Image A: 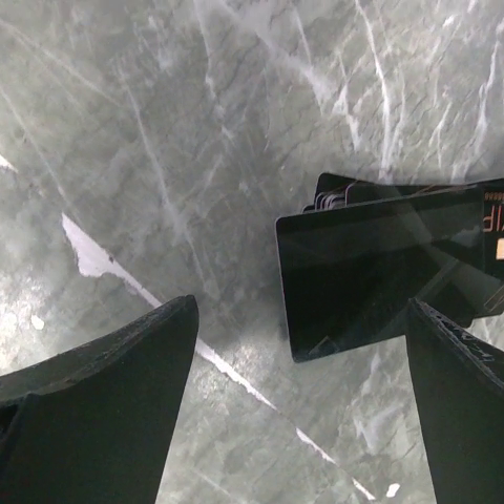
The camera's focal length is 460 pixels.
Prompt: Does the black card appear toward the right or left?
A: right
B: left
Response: A

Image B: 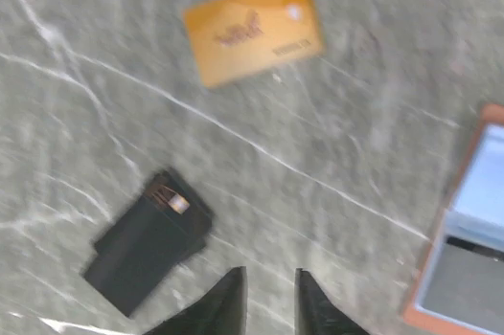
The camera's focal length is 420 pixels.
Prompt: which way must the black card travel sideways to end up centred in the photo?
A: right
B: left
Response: A

